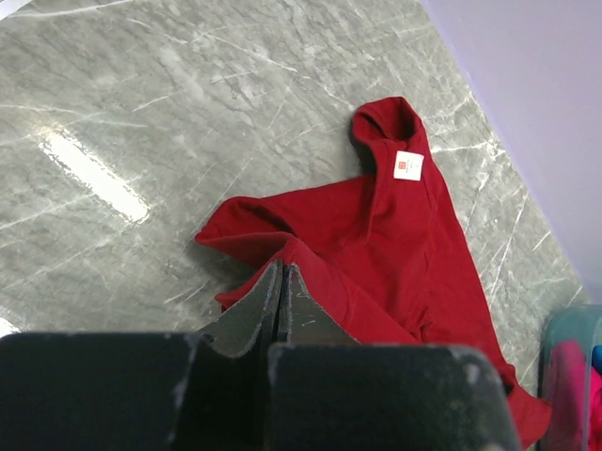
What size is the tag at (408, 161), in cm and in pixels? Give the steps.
Actual size ≈ 2.6 cm
Opposite edges: (406, 179), (410, 152)
Size in pixels = √((410 − 406)² + (179 − 152)²) = 27 px
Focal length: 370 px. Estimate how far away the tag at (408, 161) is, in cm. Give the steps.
Distance = focal length × actual size / size in pixels = 370 × 2.6 / 27 = 35.6 cm
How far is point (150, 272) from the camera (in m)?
0.29
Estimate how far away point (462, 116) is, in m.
0.49
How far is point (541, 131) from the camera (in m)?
0.49
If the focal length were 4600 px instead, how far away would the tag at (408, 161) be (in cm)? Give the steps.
Distance = focal length × actual size / size in pixels = 4600 × 2.6 / 27 = 443.0 cm
